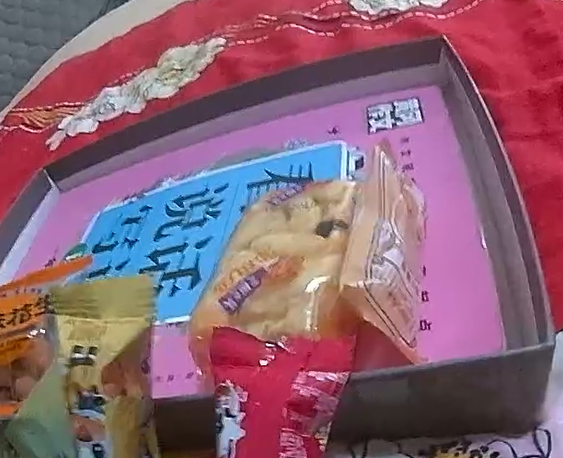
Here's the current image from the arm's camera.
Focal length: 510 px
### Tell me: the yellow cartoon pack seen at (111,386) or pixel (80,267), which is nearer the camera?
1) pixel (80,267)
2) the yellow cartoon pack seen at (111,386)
2) the yellow cartoon pack seen at (111,386)

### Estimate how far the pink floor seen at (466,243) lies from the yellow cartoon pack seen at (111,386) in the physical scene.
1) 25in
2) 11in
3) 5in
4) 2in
3) 5in

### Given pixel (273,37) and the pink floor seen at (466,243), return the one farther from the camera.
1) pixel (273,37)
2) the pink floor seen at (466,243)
1) pixel (273,37)

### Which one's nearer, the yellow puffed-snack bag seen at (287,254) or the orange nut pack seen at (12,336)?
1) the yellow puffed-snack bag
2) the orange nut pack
1) the yellow puffed-snack bag

